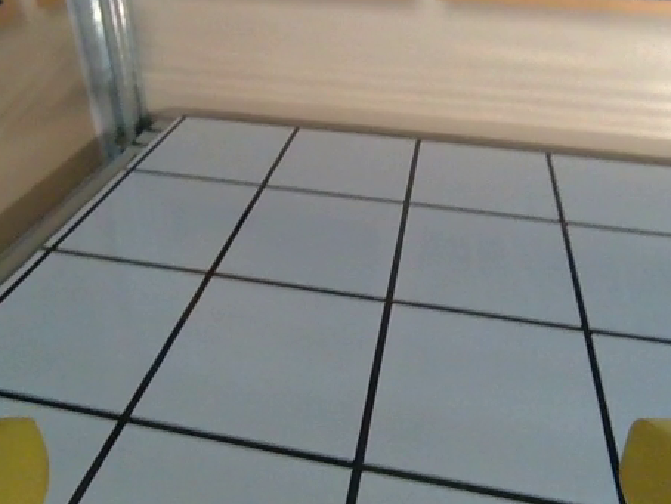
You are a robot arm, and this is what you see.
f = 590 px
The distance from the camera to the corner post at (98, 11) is 44.9 cm.
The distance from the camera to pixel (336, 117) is 49.3 cm.
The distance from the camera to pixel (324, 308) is 30.4 cm.
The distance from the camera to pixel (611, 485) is 22.6 cm.
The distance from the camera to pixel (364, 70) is 46.7 cm.
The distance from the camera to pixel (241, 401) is 25.5 cm.
